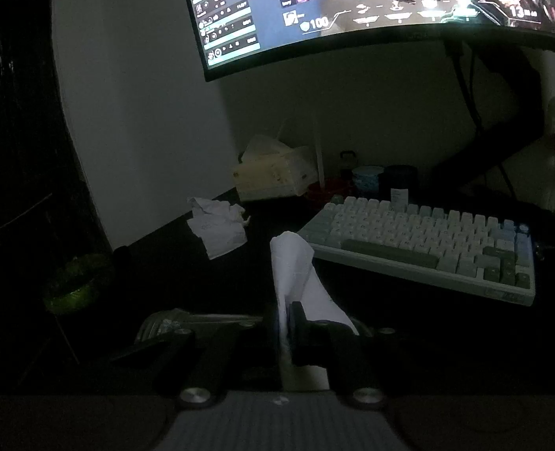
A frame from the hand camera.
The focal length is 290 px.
is the camera less than 800 millimeters away from the pale keyboard @ (421, 240)
[a] No [b] Yes
[b] Yes
distance camera the curved monitor @ (362, 11)
[a] 234 millimeters [b] 50 millimeters [c] 108 millimeters
[a] 234 millimeters
The pale keyboard @ (421, 240) to the surface at (149, 168), how far?
[a] 1022 millimeters [b] 1548 millimeters [c] 2342 millimeters [d] 675 millimeters
[a] 1022 millimeters
I need to know which of the tissue box @ (271, 172) and the surface at (144, 223) is farther from the camera.
[a] the tissue box @ (271, 172) [b] the surface at (144, 223)
[b] the surface at (144, 223)
What's the as-the-crow-flies distance from the surface at (201, 444) to the tissue box @ (271, 172)?
[a] 524 millimeters [b] 327 millimeters [c] 839 millimeters [d] 204 millimeters
[a] 524 millimeters
please estimate depth for the surface at (368, 91)
[a] 255 millimeters [b] 510 millimeters
[b] 510 millimeters
